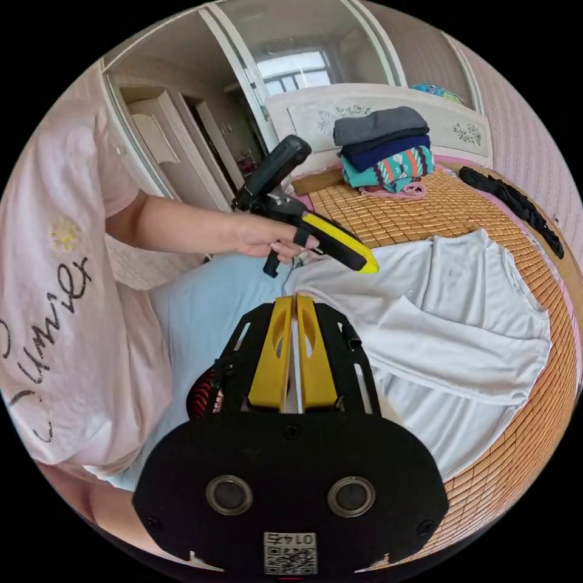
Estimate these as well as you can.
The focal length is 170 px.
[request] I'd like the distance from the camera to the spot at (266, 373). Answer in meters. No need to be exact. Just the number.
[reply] 0.07
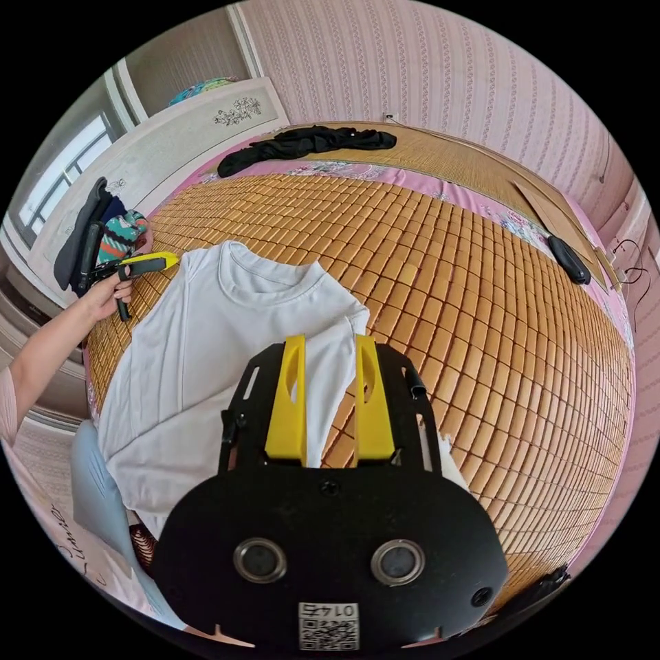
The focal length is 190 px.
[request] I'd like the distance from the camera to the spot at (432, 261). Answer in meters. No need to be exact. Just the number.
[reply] 0.28
